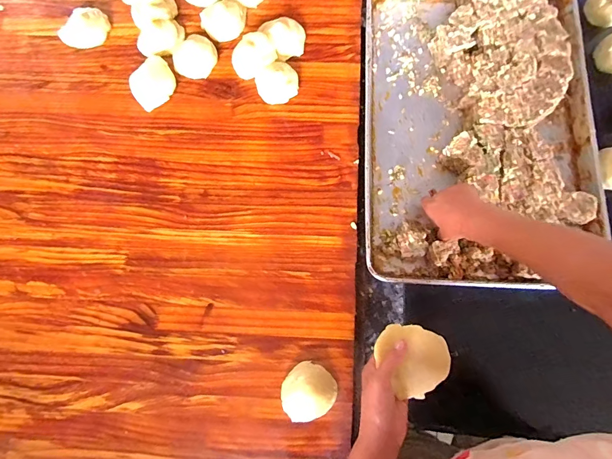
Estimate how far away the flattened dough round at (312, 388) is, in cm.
53.6
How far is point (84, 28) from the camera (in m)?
0.647
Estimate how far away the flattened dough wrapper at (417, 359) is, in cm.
47.0
